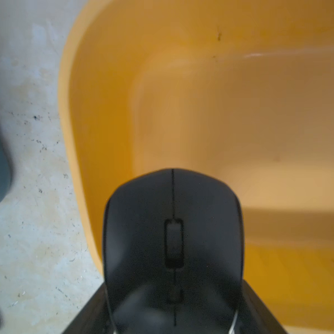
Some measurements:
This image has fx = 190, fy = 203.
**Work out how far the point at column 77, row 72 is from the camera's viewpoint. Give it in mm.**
94

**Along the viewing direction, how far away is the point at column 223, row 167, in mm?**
152

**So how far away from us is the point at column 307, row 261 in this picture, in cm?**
14.2

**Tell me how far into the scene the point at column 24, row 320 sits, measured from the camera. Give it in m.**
0.236

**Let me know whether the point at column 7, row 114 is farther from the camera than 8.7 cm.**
yes

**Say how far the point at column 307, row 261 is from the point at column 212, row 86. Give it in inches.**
5.9

